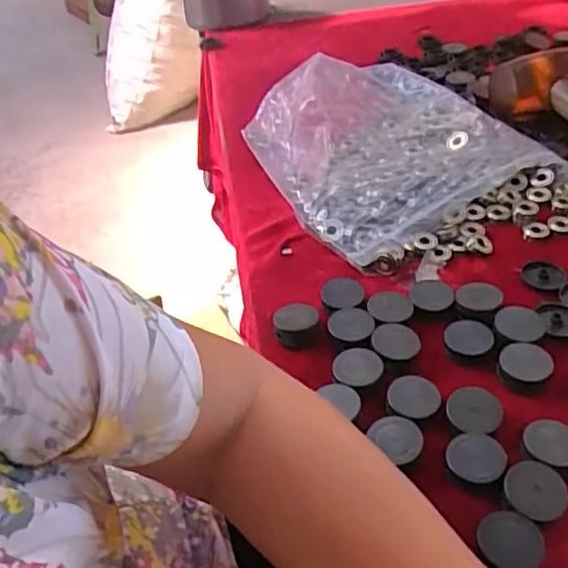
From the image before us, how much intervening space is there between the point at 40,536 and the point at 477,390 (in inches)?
10.31

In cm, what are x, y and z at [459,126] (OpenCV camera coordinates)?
(17.3, -15.5, 59.6)

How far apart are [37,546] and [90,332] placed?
95 millimetres

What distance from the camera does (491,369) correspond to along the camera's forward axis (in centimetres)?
40.3

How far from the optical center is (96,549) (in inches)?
11.42

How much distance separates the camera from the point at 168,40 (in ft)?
6.78

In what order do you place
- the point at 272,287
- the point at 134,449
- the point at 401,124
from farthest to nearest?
the point at 401,124 > the point at 272,287 > the point at 134,449

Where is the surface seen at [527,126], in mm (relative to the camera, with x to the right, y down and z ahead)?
(257, -166, 636)

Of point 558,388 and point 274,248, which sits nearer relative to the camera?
point 558,388

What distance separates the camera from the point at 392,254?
0.48 meters

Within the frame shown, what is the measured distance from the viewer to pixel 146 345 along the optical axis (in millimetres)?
260

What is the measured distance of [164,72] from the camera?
208.9 cm

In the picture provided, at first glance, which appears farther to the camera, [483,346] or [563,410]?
[483,346]

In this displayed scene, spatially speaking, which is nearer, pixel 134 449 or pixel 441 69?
pixel 134 449

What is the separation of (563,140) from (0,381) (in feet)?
1.91

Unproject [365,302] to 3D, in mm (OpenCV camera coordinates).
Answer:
(60, 14, 443)

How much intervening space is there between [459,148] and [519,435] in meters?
0.30

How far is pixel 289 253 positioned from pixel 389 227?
88 millimetres

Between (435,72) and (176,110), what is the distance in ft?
4.86

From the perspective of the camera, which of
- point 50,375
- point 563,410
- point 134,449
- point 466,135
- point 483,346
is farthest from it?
point 466,135

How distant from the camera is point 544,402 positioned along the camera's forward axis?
0.38 metres

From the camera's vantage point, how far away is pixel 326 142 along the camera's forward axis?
60.3 centimetres

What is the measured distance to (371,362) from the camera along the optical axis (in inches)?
15.81
